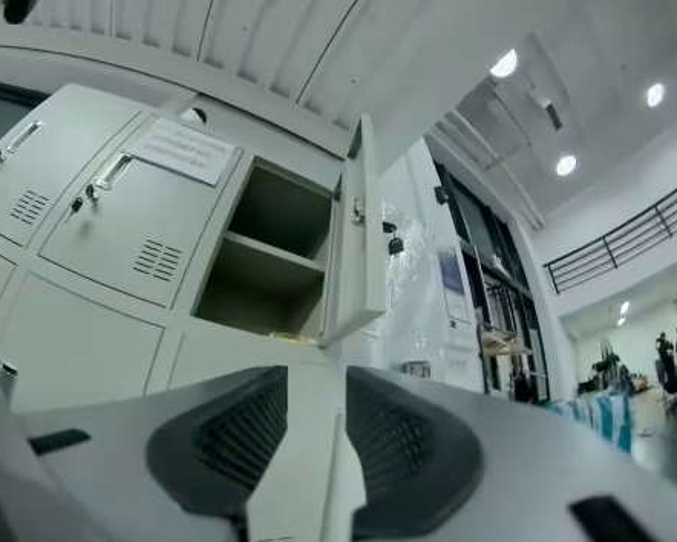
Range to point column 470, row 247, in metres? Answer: 2.793 m
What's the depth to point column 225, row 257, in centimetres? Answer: 51.7 cm
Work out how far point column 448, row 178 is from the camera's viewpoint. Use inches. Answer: 138.9 in
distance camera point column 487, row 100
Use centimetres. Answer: 292.0 cm
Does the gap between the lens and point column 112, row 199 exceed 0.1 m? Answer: yes
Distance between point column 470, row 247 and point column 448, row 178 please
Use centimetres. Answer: 143.4 cm
